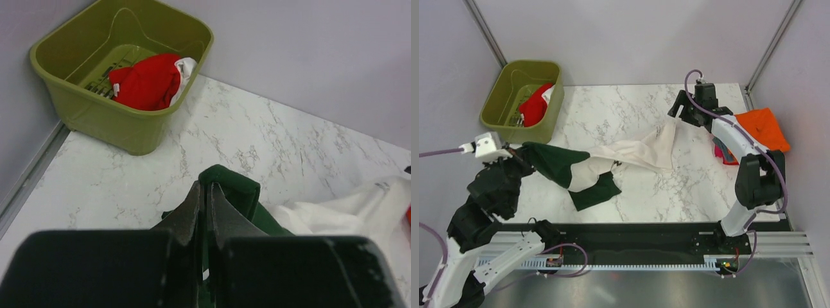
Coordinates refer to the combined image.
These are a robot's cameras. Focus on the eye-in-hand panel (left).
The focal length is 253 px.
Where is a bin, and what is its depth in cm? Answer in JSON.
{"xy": [110, 123], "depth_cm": 46.7}
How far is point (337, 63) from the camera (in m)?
0.705
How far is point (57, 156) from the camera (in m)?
0.512
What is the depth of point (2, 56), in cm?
37.6
